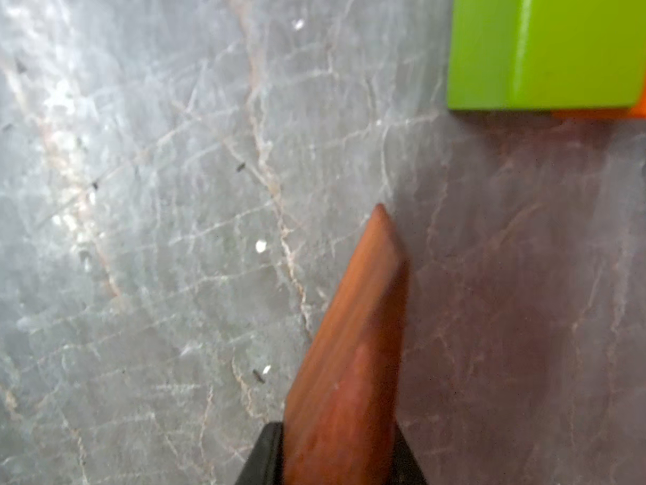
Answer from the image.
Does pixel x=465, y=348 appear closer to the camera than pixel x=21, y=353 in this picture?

no

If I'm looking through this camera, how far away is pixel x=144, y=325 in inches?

about 4.1 inches

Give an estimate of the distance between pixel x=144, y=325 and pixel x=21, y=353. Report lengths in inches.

about 1.3 inches

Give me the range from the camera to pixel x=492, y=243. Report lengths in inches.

about 4.4 inches

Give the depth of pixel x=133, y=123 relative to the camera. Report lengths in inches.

about 3.5 inches

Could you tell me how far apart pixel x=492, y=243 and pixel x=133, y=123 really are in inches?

about 4.2 inches

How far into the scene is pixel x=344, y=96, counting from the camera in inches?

about 3.7 inches

